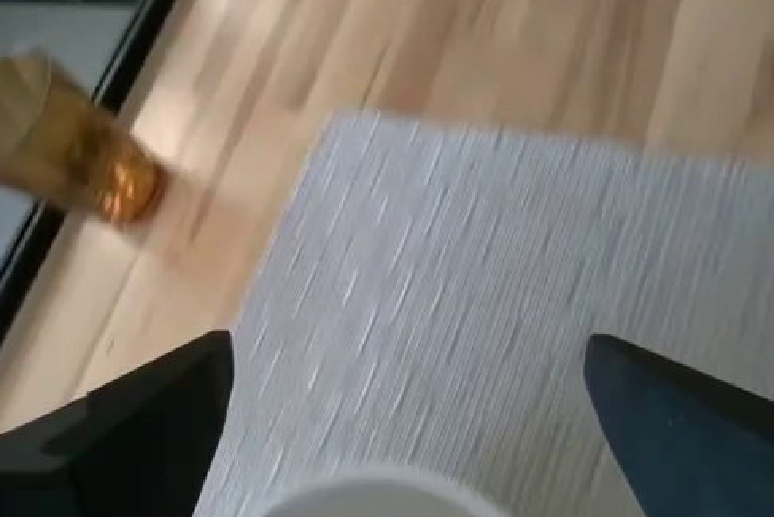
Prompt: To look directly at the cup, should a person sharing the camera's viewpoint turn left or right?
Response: left

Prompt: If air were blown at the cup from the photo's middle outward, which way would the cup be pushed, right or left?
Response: left

